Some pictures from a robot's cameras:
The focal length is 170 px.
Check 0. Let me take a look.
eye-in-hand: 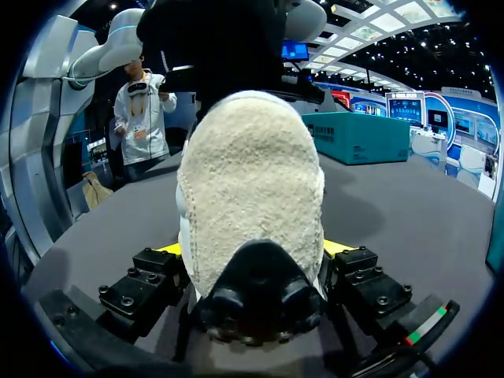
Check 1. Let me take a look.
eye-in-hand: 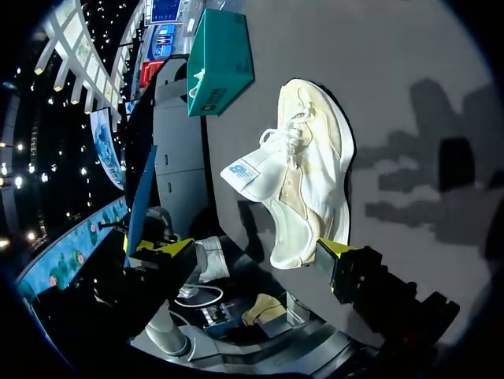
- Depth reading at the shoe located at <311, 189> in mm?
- 190 millimetres.
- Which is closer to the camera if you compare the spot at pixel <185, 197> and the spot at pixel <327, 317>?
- The spot at pixel <327, 317>.
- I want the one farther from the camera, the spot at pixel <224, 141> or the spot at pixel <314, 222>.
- The spot at pixel <224, 141>.
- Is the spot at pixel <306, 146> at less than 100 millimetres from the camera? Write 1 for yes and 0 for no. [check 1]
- 0
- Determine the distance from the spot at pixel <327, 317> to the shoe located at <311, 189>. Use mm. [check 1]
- 342 millimetres.
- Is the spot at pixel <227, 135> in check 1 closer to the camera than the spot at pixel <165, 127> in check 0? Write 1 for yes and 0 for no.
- 1
